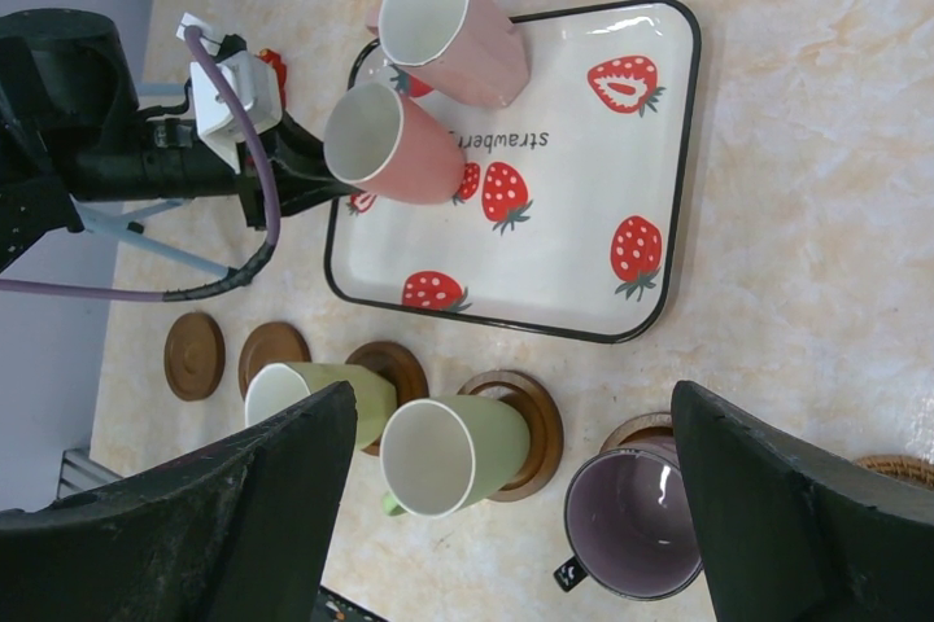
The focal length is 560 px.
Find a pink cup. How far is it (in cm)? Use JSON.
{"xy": [423, 169], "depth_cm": 45.5}
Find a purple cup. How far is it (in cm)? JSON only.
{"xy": [629, 517], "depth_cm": 41.0}
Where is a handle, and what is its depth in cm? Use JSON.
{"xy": [571, 573], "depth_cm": 36.6}
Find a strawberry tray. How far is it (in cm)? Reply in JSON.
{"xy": [541, 253], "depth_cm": 47.4}
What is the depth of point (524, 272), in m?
0.480
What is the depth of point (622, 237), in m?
0.440
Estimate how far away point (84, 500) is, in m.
0.074
